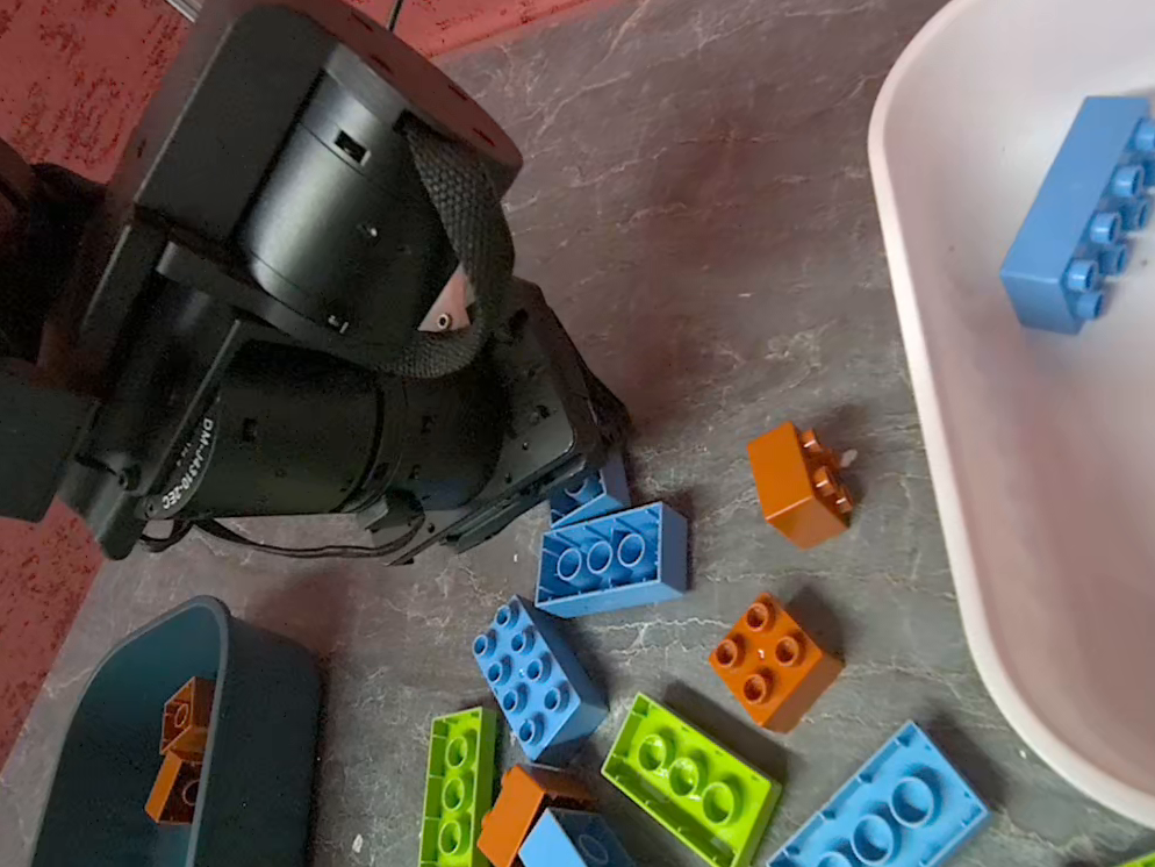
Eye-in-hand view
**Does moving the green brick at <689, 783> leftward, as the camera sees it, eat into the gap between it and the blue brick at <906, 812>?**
no

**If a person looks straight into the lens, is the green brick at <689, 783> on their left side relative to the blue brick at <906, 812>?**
no

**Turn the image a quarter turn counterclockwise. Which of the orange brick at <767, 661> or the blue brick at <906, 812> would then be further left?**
the orange brick

